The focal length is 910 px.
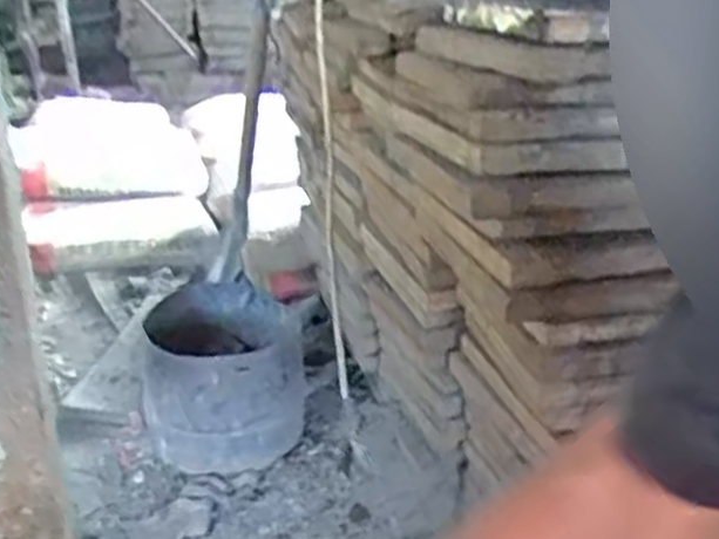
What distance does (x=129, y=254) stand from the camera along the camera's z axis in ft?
7.081

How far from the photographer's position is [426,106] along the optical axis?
0.992 metres

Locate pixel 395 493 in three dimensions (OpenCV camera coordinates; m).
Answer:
(0.058, 0.359, 1.456)

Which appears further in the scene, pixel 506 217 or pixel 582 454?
pixel 506 217

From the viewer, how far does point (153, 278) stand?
210.9 centimetres

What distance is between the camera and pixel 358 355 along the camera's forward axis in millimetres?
1566

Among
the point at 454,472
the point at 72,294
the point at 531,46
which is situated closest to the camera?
the point at 531,46

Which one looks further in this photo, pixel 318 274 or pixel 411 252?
pixel 318 274

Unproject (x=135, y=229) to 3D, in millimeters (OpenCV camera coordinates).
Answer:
(-644, -116, 2604)

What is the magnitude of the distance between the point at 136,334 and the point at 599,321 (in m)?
1.254

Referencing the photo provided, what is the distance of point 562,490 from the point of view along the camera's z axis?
347mm

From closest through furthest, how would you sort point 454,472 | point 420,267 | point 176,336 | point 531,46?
1. point 531,46
2. point 420,267
3. point 454,472
4. point 176,336

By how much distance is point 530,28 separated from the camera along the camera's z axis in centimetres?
87.7

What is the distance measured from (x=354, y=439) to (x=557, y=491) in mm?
1240

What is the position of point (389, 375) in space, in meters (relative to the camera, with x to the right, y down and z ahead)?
(0.048, 0.167, 1.435)

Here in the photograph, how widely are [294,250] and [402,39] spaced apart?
912 mm

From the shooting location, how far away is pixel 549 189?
0.891m

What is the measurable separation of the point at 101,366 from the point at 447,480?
0.827 m

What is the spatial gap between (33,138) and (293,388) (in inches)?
60.85

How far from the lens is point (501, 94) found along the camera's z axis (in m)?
0.878

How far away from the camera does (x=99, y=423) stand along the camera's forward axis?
1.709 metres

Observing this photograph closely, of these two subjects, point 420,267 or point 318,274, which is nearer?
point 420,267

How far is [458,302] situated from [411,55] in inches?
13.37
